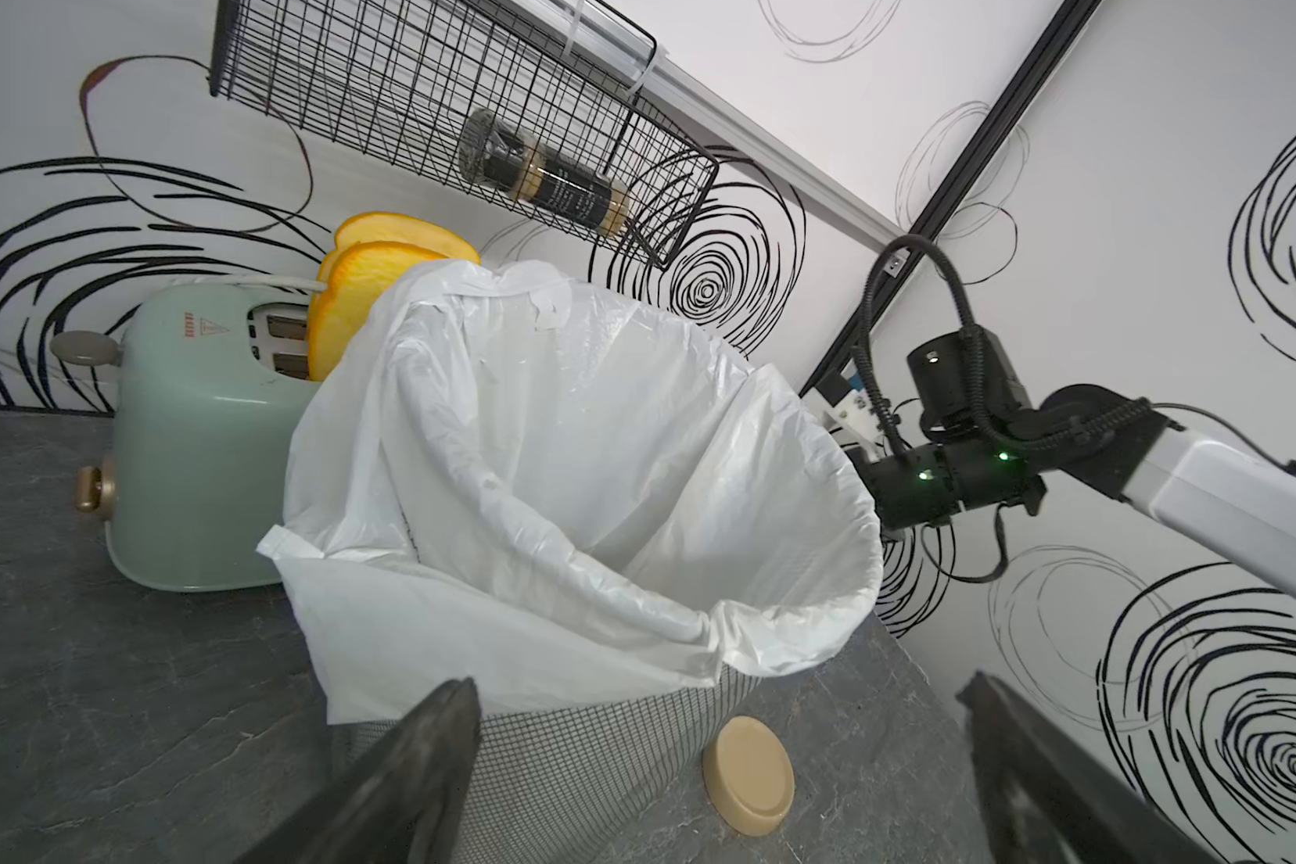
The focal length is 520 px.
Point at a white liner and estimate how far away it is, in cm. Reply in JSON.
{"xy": [540, 453], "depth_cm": 36.1}
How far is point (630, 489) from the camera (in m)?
0.42
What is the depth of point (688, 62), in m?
0.51
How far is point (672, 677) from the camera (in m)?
0.17
